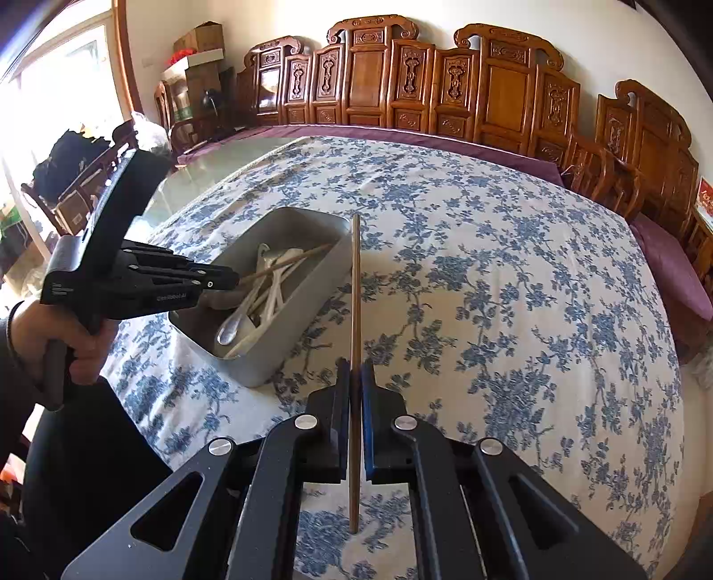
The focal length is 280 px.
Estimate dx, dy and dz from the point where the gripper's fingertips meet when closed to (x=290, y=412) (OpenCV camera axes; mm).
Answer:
(-57, 60, 92)

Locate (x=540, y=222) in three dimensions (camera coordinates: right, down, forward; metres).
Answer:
(0.331, -0.139, 0.393)

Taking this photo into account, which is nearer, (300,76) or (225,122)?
(300,76)

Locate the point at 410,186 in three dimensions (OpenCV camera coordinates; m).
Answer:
(0.104, -0.213, 0.474)

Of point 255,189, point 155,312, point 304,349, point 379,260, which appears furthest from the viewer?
point 255,189

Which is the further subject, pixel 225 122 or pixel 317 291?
pixel 225 122

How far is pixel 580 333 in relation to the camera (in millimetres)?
244

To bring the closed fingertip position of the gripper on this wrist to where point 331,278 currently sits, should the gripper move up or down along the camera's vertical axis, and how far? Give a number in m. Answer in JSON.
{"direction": "up", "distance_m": 0.061}

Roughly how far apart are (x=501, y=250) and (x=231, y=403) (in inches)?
15.01

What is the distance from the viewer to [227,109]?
145.2cm

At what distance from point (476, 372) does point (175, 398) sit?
300 millimetres

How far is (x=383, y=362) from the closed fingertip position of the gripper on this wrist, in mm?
124

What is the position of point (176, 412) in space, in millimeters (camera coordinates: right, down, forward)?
(-179, 111, 217)

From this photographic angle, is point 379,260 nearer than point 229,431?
No

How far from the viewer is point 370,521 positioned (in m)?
0.156

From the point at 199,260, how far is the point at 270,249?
0.128 m

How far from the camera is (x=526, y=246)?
1.134 ft

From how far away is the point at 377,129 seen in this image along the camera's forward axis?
1.180 meters

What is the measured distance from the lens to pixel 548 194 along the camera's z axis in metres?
0.471

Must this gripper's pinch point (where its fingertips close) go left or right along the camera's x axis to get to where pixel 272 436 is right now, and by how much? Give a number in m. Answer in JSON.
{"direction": "left", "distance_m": 0.026}

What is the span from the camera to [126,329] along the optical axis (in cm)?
28.9

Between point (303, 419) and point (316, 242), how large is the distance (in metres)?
0.300

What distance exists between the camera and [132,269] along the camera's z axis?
139 mm

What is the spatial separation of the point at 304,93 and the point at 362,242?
1.511m

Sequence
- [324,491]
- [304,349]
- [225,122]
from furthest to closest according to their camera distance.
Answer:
[225,122], [304,349], [324,491]

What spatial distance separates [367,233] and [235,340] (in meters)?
0.234

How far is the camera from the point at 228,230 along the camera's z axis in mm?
416
